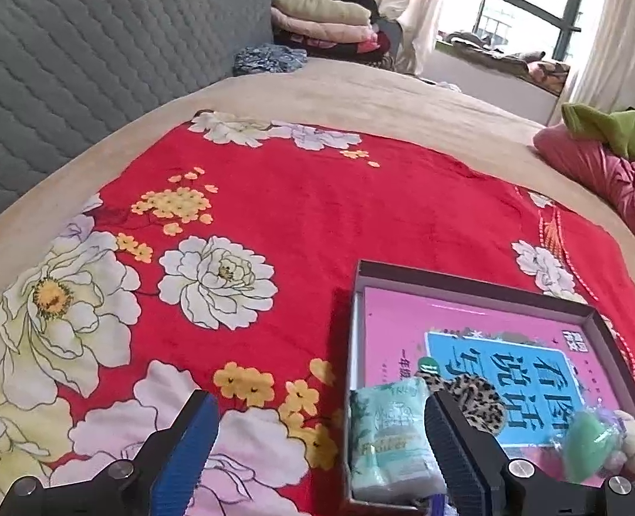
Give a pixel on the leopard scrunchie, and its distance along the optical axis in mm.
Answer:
(478, 404), 232 mm

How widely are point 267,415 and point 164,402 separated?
0.072 m

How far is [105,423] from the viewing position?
0.635 feet

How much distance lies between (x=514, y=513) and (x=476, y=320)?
301 mm

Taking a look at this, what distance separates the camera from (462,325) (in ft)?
1.062

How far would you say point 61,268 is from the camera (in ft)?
0.867

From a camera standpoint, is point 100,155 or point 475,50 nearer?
point 100,155

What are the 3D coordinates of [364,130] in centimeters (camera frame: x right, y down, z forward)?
(9.5, -26.3, 70.9)

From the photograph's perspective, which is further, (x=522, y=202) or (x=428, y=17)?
(x=428, y=17)

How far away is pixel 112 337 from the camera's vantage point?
23.4 centimetres

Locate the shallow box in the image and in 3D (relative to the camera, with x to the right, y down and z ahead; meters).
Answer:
[472,292], at (0.157, 0.032, 0.343)

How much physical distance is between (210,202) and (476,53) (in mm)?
2730

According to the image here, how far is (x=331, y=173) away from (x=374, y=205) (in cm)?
8.5

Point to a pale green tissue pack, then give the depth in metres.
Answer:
[390,442], 0.179 metres

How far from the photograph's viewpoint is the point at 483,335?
317mm

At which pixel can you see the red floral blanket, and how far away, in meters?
(273, 204), 0.415 meters

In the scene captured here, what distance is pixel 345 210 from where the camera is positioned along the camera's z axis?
1.413 feet

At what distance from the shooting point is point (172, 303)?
27.4 centimetres

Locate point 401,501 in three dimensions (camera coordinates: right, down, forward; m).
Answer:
(0.047, 0.133, 0.163)

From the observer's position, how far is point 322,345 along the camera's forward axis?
278mm

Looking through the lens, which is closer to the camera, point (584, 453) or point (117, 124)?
point (584, 453)
